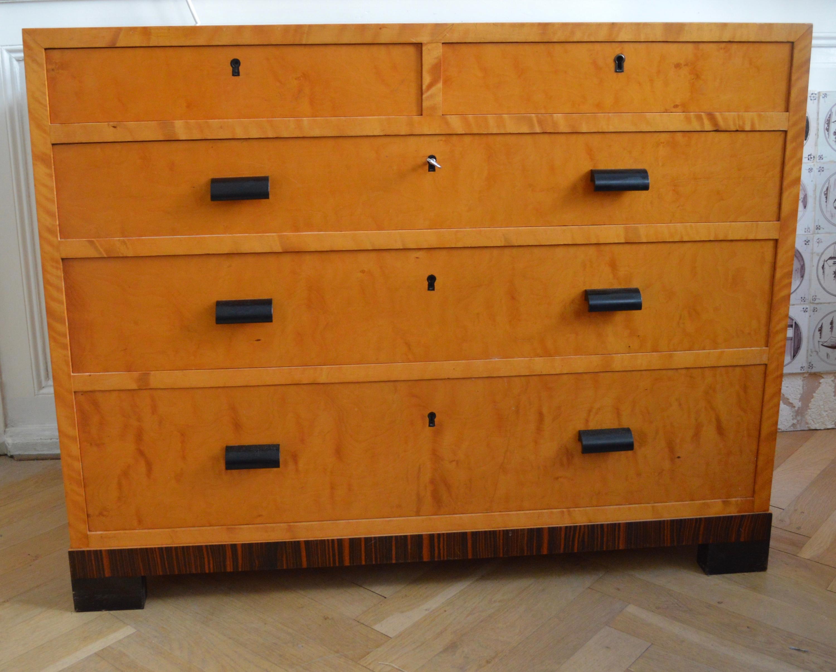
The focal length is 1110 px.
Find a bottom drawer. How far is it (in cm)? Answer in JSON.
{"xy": [417, 455], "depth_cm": 154.4}
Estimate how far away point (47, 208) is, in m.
1.437
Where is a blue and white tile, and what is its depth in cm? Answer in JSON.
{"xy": [811, 127], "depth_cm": 203.1}
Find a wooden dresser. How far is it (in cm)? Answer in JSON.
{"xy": [415, 292], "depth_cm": 149.6}
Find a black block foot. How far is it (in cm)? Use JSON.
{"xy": [109, 593], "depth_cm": 155.0}
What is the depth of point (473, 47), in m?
1.437
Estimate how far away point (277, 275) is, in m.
1.481
